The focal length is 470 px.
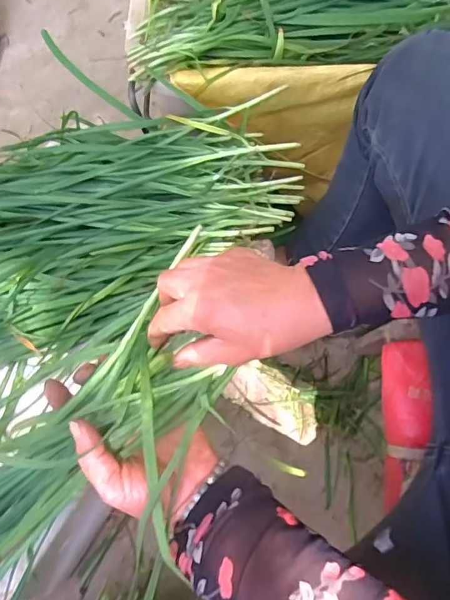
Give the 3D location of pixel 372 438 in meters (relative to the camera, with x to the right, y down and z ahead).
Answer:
(0.214, 0.194, 0.721)

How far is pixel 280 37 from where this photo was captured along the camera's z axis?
0.486 metres

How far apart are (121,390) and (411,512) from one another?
24.5 cm

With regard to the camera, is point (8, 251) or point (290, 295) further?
point (8, 251)

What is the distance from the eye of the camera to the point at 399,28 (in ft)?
1.595

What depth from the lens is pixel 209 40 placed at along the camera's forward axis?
1.645 feet

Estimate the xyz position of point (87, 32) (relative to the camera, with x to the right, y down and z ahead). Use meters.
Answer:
(-0.329, -0.647, 1.051)

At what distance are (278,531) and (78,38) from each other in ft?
3.721

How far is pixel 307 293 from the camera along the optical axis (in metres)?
0.319

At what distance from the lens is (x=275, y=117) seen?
57.0cm

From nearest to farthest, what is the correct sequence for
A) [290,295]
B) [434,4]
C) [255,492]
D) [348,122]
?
[290,295], [255,492], [434,4], [348,122]

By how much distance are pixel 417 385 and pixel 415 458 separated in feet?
0.225

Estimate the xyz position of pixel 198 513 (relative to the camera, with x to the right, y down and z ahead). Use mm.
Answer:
(-18, 142, 344)

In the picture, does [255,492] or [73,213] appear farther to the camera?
[73,213]

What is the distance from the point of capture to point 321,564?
0.314 metres

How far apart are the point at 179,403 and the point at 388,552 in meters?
0.188

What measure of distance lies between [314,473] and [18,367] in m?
0.440

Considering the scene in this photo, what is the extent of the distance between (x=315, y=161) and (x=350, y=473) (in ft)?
1.486

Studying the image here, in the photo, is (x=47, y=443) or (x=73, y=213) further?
(x=73, y=213)

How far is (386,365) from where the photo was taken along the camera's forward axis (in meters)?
0.502

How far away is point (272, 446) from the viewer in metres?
0.723

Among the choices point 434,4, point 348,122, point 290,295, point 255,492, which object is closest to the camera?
point 290,295

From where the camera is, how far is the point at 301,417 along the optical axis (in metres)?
0.731
